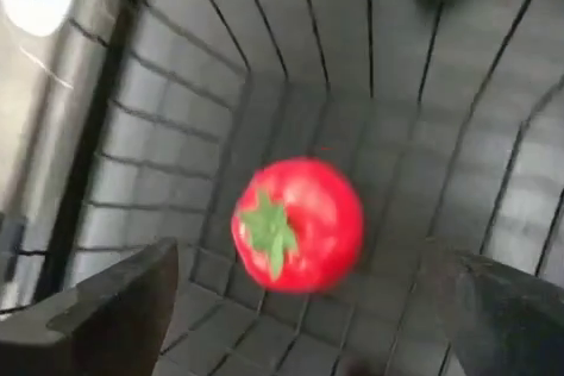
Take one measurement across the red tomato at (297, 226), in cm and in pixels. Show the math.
True size ≈ 6.8 cm
Edges: (297, 157), (297, 293)
Size in the image = 293 - 157 = 136 px
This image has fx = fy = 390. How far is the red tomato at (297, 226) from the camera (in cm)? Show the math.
Distance = focal length * true size / size in the image = 390 * 6.8 / 136 = 19.5 cm
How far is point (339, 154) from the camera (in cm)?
23.8
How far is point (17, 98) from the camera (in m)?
1.517
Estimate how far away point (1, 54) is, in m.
1.559
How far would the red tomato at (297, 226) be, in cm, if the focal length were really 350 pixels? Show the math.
Distance = focal length * true size / size in the image = 350 * 6.8 / 136 = 17.5 cm
